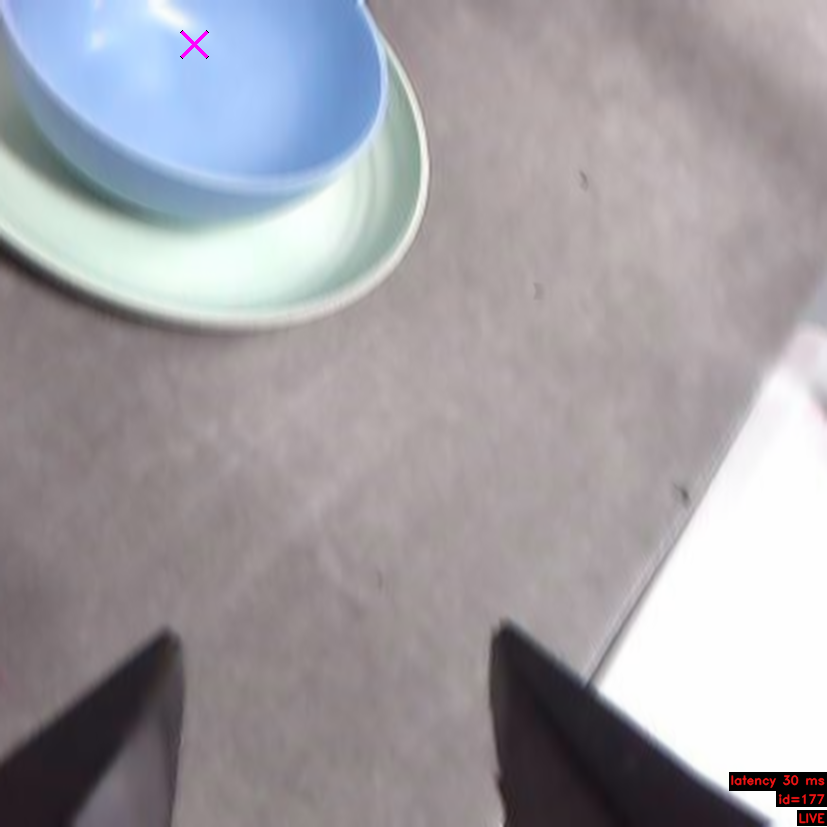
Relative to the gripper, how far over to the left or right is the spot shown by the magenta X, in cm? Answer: 5.9 cm left
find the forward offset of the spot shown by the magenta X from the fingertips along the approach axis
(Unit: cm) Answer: about 32.6 cm
